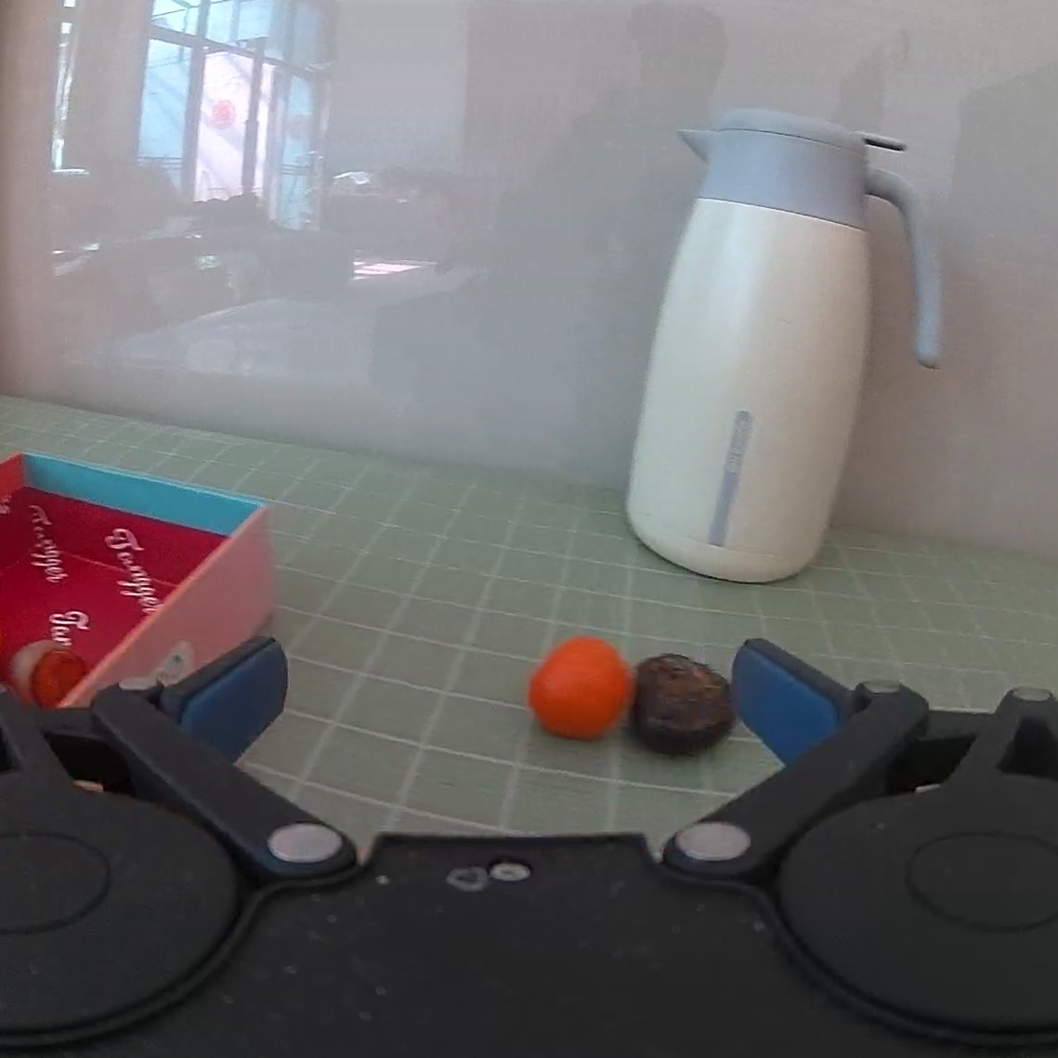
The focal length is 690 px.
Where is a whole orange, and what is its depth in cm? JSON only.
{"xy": [581, 686], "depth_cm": 24.8}
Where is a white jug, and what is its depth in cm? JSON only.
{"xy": [762, 330], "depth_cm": 34.0}
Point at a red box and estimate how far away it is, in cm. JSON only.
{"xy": [143, 573], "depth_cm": 32.3}
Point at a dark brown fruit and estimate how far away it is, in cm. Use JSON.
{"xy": [685, 703], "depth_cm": 25.2}
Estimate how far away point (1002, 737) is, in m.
0.067
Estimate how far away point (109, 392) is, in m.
0.579
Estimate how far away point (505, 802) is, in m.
0.230
